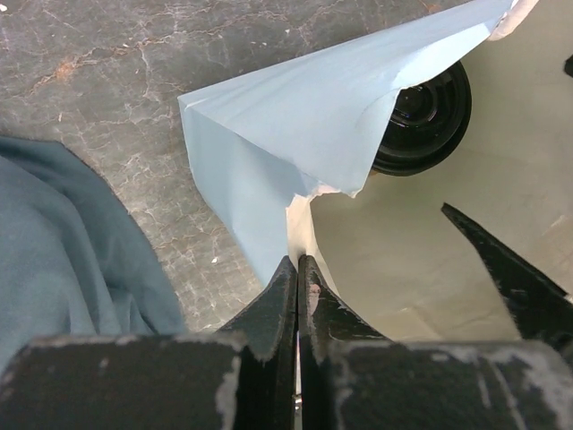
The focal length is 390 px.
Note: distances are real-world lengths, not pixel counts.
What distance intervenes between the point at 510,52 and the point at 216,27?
23.9cm

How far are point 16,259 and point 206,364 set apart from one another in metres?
0.255

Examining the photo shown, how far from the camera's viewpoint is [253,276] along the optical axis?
0.385m

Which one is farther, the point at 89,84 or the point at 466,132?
the point at 89,84

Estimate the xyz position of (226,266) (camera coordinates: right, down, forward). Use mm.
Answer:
(-58, 50, 376)

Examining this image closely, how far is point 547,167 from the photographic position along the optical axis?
24.6 cm

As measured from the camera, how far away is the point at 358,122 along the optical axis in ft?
0.400

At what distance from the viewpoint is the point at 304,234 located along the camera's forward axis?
0.142 meters

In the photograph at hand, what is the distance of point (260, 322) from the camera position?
0.085 m

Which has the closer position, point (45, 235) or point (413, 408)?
point (413, 408)

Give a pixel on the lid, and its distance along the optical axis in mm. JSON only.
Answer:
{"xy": [429, 121], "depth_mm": 279}

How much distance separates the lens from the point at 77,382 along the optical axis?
0.104ft

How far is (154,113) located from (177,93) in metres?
0.027

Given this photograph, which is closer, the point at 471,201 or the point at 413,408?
the point at 413,408

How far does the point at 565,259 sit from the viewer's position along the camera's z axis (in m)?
0.213

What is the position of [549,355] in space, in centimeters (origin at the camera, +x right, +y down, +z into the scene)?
(2.3, 1.2, 3.2)

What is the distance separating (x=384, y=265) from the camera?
26.0cm
